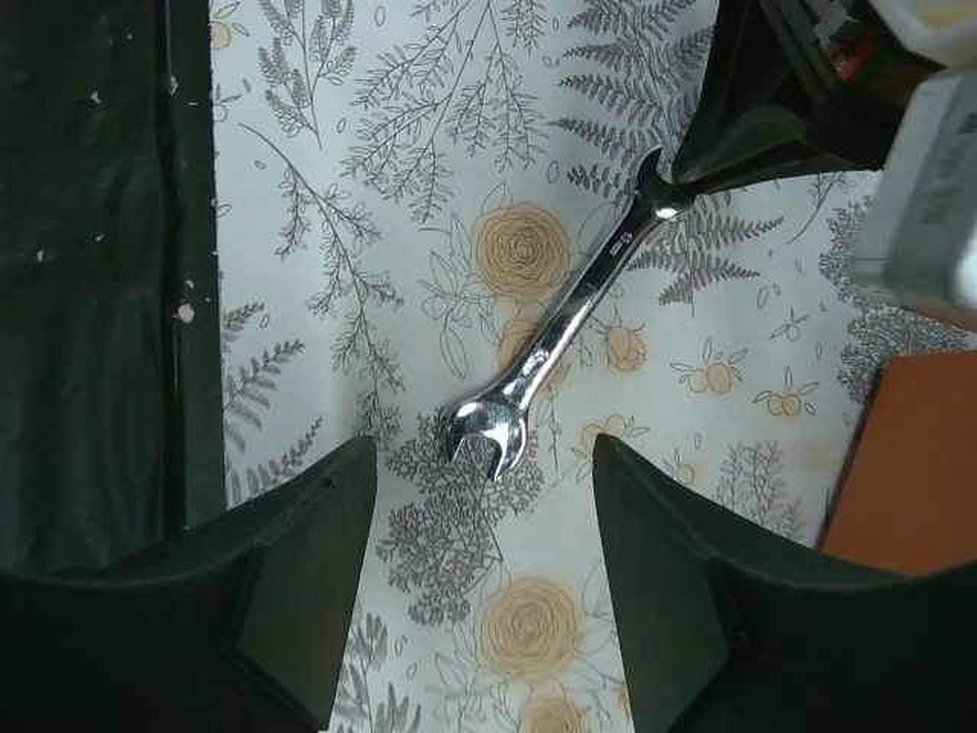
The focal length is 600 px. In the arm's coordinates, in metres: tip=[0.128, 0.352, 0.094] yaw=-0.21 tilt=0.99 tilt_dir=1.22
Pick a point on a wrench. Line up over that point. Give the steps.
Wrench: pixel (496, 413)
Where the gripper would land: (443, 444)
Offset right in the image: about 0.020 m
Offset up in the image: about 0.011 m
Image right, in the arm's axes = (cos(yaw), sin(yaw)) = (cos(-0.21), sin(-0.21)) = (0.978, -0.208)
Image up, in the arm's axes = (-sin(yaw), cos(yaw)) = (0.208, 0.978)
Move = offset right * image right + offset up * image up = 0.020 * (0.978, -0.208) + 0.011 * (0.208, 0.978) = (0.022, 0.007) m
Goal = tip + move = (0.128, 0.352) + (0.022, 0.007) = (0.150, 0.359) m
Distance to move = sqrt(0.022^2 + 0.007^2) = 0.023 m
Lined up before moving (within 0.02 m)? 0.023 >= 0.02, so no
